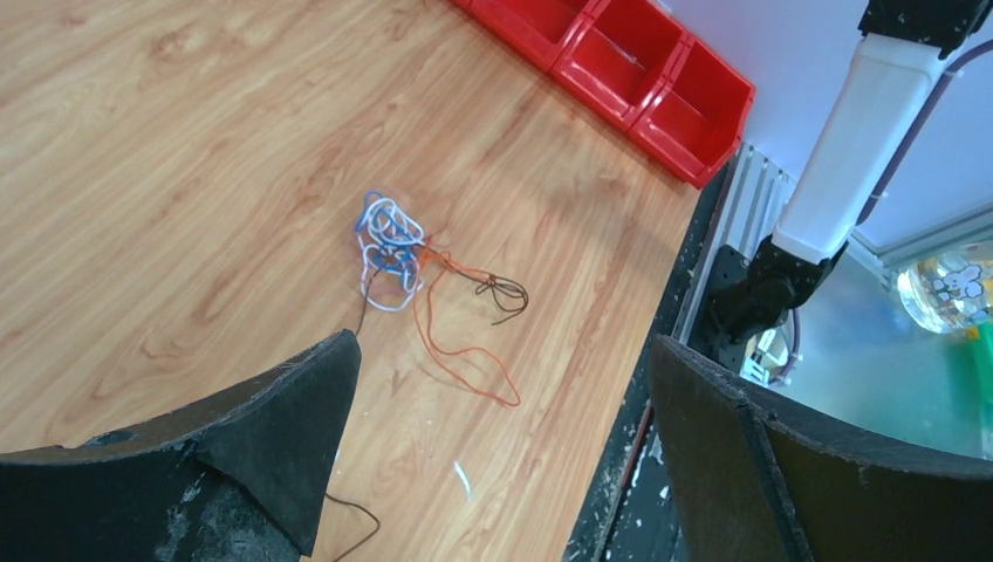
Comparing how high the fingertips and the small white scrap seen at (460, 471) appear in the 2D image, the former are higher.
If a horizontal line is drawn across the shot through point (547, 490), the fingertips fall above it.
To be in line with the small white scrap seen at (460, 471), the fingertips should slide 37 millimetres to the left.
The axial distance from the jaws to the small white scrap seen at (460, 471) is 67 millimetres.
